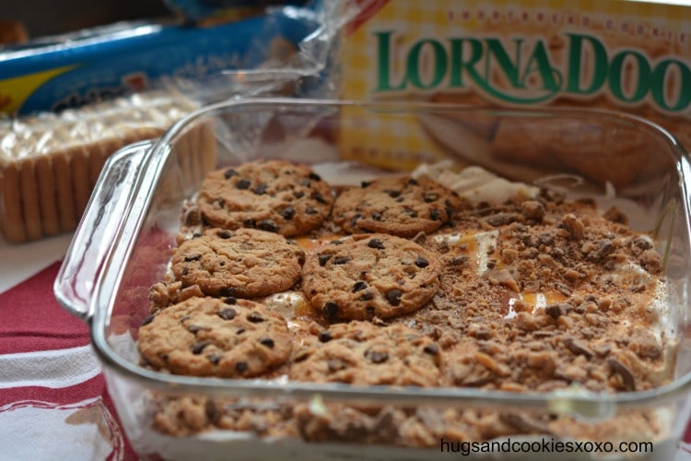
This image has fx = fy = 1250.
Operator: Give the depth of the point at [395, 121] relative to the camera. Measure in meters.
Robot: ~0.625 m
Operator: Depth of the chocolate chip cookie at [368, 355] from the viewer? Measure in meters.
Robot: ~0.470 m
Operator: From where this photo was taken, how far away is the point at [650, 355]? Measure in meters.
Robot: ~0.482 m
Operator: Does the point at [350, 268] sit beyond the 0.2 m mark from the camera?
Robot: yes
